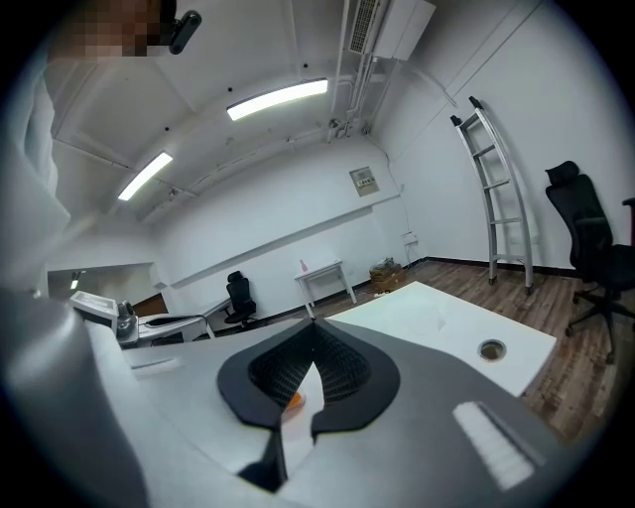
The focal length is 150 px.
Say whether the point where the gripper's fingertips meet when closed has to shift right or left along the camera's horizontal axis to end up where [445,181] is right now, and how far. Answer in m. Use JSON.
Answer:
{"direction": "right", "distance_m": 1.647}

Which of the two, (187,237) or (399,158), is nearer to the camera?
(399,158)

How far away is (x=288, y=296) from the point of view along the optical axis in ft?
8.448

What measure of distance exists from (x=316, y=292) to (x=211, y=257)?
80.38 inches

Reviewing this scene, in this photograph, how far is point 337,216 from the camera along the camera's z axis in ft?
8.149

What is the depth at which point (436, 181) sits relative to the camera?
5.295ft

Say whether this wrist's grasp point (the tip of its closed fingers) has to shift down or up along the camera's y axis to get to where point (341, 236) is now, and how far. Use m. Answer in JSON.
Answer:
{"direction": "up", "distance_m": 0.253}

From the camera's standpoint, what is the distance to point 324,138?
2.392m

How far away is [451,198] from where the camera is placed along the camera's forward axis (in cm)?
148.1

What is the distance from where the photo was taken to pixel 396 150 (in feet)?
6.734

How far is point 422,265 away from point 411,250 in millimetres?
335

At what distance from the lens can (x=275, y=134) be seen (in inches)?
80.47

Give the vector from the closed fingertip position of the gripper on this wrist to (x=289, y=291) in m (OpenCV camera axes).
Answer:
(-0.484, 0.708, 2.465)

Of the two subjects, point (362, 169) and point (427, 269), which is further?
point (362, 169)

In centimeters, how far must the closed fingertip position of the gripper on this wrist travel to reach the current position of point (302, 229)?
240.8

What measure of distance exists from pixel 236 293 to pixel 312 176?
2.453 metres

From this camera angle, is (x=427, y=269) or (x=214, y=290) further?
(x=214, y=290)

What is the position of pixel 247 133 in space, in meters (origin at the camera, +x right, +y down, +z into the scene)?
(-1.065, -1.766, 1.851)

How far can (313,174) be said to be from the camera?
8.023 feet

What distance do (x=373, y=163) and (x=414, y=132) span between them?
93.9 centimetres

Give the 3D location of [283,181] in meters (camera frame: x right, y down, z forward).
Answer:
(-0.584, -1.167, 2.442)

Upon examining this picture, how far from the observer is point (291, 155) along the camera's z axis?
243.0 centimetres

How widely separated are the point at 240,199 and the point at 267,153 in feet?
3.112

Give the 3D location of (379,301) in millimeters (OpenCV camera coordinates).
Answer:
(260, 220, 578)

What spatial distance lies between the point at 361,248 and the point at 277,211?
1580mm
